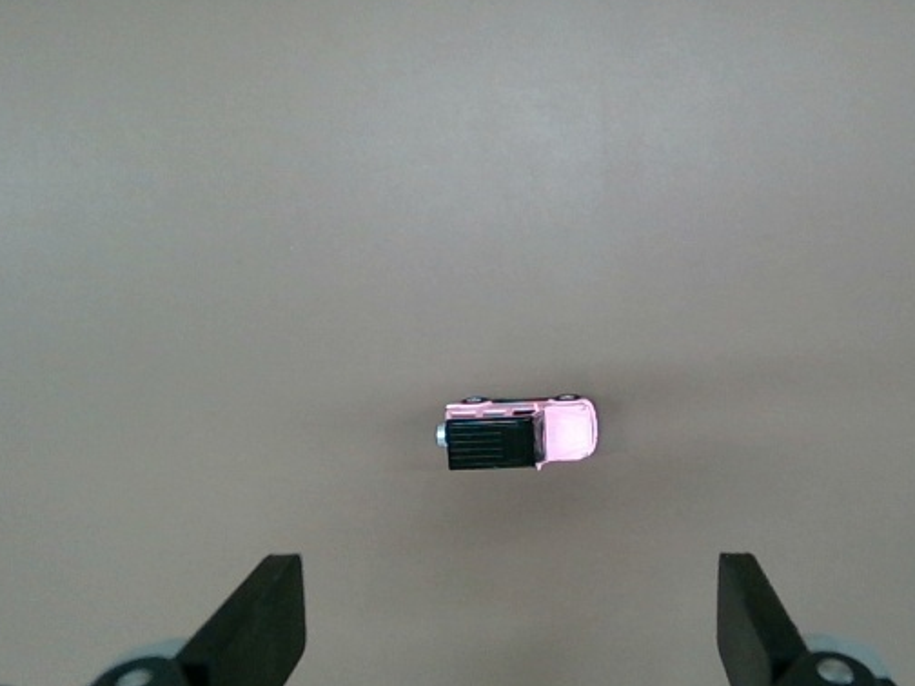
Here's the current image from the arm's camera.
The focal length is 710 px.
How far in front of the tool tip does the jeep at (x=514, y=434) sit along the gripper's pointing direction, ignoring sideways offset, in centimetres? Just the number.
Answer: 38.9
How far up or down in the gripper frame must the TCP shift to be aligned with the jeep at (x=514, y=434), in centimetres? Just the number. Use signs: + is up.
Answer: -7.6
